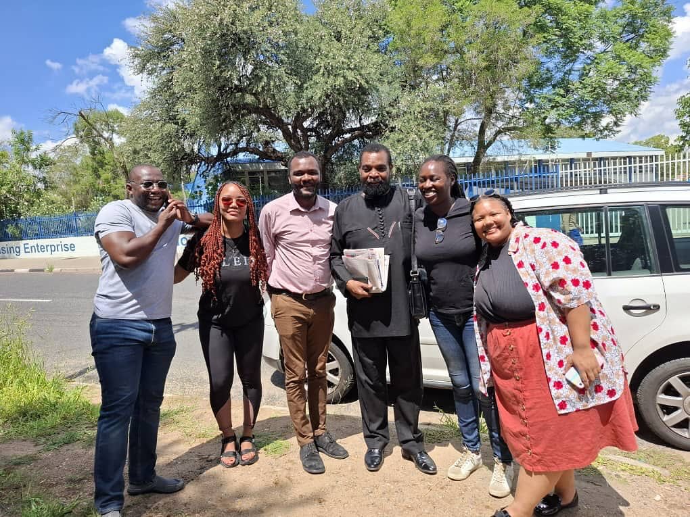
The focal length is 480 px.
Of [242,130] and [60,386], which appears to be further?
[242,130]

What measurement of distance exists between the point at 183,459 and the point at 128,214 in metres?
1.82

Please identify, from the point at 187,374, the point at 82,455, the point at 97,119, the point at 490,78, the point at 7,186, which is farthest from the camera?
the point at 97,119

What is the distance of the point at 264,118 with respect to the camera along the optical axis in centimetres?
1933

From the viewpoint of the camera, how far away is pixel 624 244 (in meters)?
3.48

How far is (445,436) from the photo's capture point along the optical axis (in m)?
3.52

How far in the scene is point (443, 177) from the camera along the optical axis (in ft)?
9.37

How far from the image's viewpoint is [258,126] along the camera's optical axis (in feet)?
62.5

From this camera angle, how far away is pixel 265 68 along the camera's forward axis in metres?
16.4

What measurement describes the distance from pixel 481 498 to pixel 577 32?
22.6m

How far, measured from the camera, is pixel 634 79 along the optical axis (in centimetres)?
2052

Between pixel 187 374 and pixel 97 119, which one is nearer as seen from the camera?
pixel 187 374

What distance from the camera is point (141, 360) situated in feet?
8.53

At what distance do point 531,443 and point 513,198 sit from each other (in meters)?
2.06

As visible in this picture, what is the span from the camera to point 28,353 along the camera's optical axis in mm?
4836

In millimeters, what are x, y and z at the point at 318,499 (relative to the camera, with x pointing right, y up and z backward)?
(-149, -1382, -2771)

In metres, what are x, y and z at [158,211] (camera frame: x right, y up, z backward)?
(-1.06, 0.27, -2.74)

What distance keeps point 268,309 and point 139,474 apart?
1867 mm

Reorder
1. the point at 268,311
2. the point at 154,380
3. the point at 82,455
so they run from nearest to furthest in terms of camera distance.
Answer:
the point at 154,380, the point at 82,455, the point at 268,311

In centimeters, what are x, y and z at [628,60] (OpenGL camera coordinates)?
(1180, 824, -2008)

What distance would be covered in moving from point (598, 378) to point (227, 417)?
2.28 m

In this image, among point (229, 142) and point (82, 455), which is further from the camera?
point (229, 142)

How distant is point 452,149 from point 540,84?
467cm
